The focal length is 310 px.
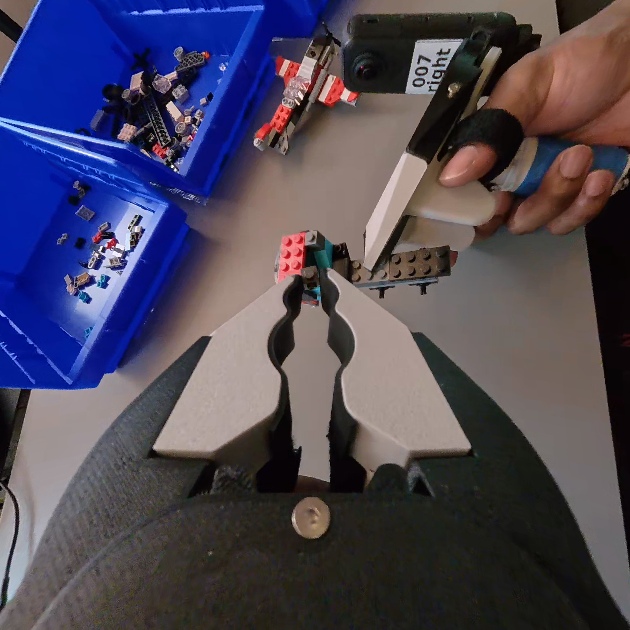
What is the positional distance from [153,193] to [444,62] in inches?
10.13

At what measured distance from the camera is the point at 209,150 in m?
0.32

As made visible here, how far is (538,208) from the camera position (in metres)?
0.19

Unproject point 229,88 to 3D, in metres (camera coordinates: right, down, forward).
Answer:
(-0.089, -0.231, 0.308)

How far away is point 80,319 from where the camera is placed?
14.97 inches

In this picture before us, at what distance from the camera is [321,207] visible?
302 mm

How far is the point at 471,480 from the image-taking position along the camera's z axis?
6.0cm

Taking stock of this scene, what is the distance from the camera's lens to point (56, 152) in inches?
12.86

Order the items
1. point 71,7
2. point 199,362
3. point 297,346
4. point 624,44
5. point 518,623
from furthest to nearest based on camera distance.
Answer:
point 71,7 > point 297,346 > point 624,44 > point 199,362 > point 518,623

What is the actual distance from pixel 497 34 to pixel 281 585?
278 mm

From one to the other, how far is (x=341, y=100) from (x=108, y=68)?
0.39 metres

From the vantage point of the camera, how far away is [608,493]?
0.639ft

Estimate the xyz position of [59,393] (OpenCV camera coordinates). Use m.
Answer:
(-0.311, 0.094, 0.372)

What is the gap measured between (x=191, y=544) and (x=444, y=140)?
200 millimetres

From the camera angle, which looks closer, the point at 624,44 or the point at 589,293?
the point at 624,44

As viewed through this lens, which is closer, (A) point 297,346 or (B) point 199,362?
(B) point 199,362

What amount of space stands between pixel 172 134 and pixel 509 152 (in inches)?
15.75

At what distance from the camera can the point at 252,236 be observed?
1.062 feet

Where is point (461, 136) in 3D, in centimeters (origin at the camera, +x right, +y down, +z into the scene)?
(7.6, -9.4, 16.2)

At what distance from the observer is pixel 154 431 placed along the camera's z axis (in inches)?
2.67

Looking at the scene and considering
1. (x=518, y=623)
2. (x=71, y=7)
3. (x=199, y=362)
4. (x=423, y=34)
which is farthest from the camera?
(x=71, y=7)

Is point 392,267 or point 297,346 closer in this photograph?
point 392,267

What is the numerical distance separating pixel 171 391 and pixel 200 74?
1.570 feet
